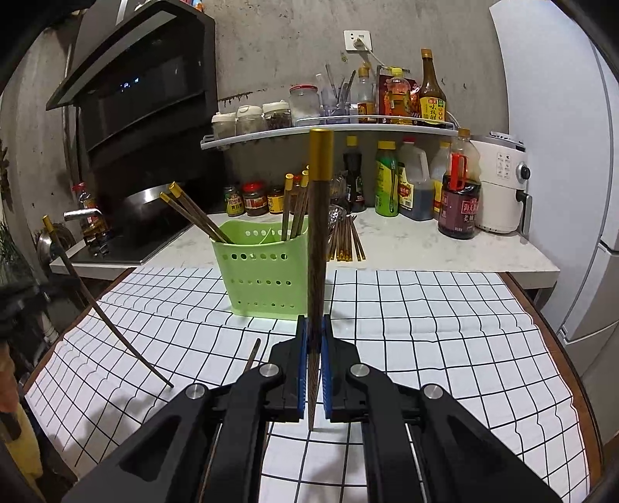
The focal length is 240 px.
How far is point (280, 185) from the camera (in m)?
0.816
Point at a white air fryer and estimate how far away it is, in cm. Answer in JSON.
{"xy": [503, 175], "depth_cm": 47.1}
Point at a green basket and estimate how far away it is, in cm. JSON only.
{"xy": [263, 269], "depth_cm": 31.8}
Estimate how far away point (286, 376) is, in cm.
7.8
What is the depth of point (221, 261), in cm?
32.2
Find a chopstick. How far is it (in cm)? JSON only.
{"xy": [175, 189], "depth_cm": 21.8}
